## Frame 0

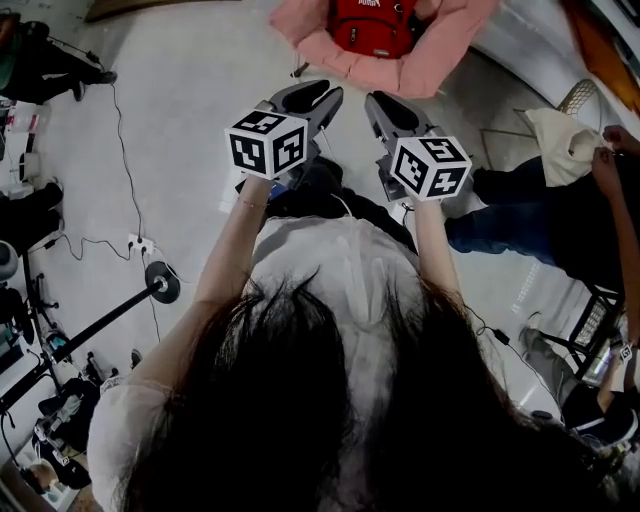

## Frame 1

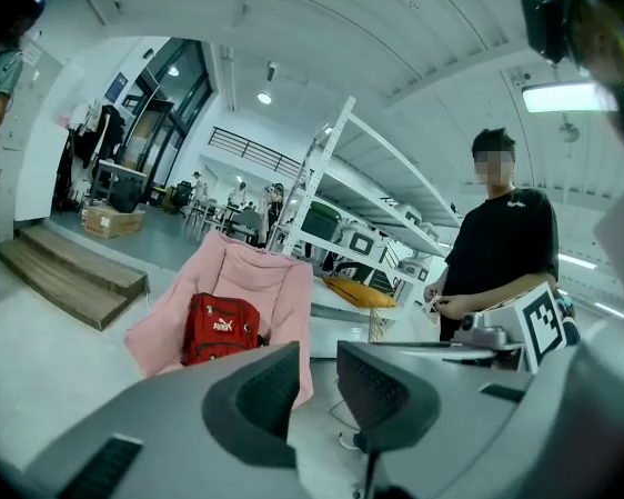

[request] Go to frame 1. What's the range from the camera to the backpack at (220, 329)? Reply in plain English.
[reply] About 0.53 m from the camera.
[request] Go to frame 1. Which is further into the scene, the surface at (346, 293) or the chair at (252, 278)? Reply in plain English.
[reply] the surface at (346, 293)
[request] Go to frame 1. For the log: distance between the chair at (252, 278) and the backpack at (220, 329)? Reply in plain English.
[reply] Somewhere around 0.33 m.
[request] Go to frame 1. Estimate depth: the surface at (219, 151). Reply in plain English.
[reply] It's about 4.71 m away.
